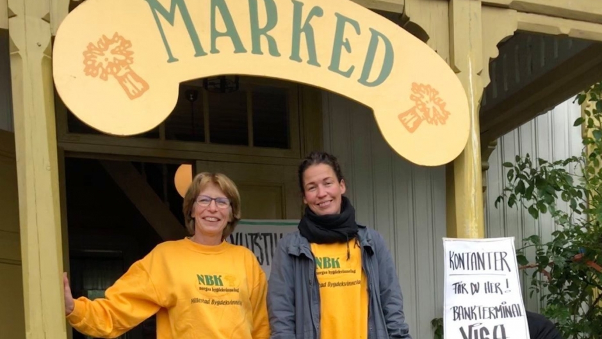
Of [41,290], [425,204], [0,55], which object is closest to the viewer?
[41,290]

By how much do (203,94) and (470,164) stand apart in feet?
7.36

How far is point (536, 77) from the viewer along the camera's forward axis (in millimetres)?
6082

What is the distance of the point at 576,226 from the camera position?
255 inches

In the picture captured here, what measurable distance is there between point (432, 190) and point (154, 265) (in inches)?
124

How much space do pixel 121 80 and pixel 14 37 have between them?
485 millimetres

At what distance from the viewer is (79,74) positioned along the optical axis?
3.39 m

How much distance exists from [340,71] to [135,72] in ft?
3.27

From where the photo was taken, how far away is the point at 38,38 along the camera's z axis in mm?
3482

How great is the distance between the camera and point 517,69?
20.7ft

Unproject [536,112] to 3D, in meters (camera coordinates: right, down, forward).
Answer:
(1.77, -0.43, 6.23)

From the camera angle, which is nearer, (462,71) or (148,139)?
(462,71)

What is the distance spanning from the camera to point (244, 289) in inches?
146

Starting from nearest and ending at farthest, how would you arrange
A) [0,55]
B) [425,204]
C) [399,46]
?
[399,46] → [0,55] → [425,204]

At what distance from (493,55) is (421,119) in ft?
2.29

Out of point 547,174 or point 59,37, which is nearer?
point 59,37

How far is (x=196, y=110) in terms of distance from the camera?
5.82m

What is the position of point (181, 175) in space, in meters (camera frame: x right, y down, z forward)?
(-0.87, 0.04, 6.01)

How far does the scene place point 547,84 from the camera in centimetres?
600

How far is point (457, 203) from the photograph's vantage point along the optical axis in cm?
436

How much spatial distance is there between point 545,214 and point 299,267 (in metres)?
3.89

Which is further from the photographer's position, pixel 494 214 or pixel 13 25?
pixel 494 214

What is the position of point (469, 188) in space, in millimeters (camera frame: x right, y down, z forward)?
(885, 99, 4344)
